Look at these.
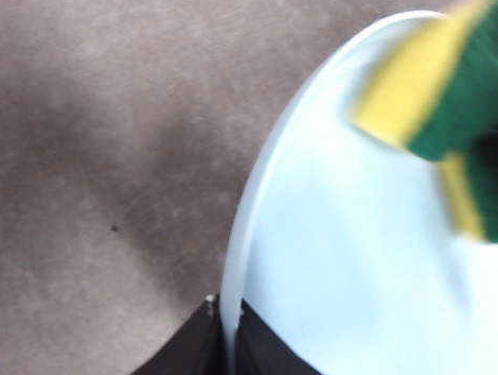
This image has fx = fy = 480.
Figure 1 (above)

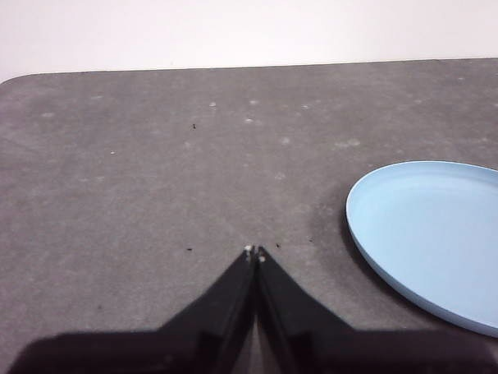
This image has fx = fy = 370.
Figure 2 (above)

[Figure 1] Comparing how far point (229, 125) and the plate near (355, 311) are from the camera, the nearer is the plate near (355, 311).
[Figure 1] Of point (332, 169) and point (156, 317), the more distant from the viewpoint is point (156, 317).
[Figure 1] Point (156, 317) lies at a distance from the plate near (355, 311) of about 12.7 cm.
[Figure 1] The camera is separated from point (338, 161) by 16.4 cm.
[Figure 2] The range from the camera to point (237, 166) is 41.8 cm.
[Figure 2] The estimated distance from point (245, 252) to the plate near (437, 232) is 24.6 cm.
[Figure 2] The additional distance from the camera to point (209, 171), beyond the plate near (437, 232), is 9.4 cm.
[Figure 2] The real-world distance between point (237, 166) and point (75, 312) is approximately 22.2 cm.
